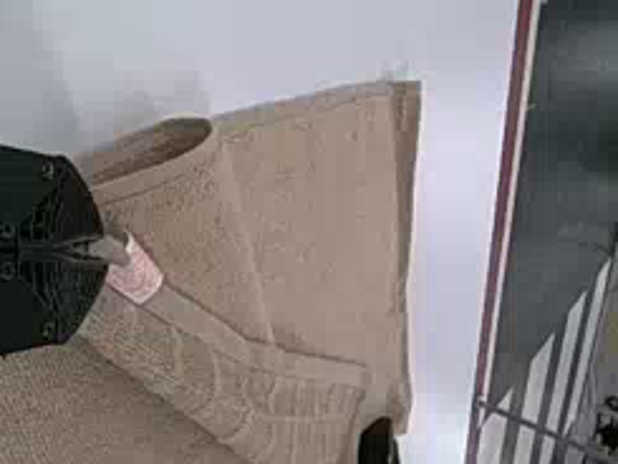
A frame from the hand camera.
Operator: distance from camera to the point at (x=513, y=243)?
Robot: Approximately 341 centimeters.
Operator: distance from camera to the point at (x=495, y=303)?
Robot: Approximately 340 centimeters.
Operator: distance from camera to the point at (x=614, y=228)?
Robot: Approximately 578 centimeters.
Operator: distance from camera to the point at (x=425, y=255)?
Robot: Approximately 50 centimeters.
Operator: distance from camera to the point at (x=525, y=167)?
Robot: Approximately 327 centimeters.
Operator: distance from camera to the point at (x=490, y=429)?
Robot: Approximately 391 centimeters.
